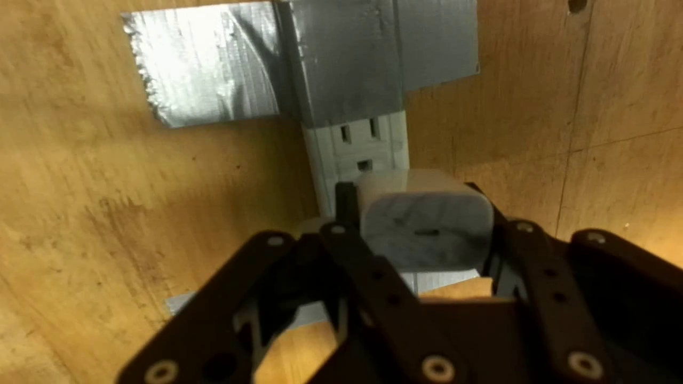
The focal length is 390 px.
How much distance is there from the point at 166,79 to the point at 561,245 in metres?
0.162

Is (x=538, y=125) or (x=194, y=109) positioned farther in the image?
(x=538, y=125)

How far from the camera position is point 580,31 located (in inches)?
7.76

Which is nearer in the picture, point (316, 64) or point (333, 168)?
point (316, 64)

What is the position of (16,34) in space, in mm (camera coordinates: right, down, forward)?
(-125, -61, 150)

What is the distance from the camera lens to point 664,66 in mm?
215

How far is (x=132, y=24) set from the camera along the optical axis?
0.505 ft

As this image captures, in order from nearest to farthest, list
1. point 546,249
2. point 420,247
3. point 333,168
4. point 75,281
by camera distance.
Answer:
point 546,249, point 420,247, point 333,168, point 75,281

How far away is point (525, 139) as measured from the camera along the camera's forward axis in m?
0.217

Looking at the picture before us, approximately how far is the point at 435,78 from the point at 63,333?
0.233m

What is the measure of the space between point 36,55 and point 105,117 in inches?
1.25

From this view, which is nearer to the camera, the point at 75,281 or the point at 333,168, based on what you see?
the point at 333,168

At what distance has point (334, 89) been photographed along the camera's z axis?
15.6 centimetres

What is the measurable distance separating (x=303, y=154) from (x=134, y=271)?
10.5 centimetres

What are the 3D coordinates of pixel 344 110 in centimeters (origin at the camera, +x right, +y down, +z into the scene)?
(0.1, -3.5, 16.1)

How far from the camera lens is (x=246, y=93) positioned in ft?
0.569

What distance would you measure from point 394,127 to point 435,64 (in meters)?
0.044

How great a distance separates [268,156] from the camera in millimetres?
190

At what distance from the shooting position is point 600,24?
0.648 ft

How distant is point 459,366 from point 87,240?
18.6cm

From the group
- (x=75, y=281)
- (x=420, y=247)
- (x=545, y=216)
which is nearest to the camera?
(x=420, y=247)

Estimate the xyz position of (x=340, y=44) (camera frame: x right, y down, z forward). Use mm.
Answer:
(-1, -57, 149)

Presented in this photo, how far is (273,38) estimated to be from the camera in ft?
0.545
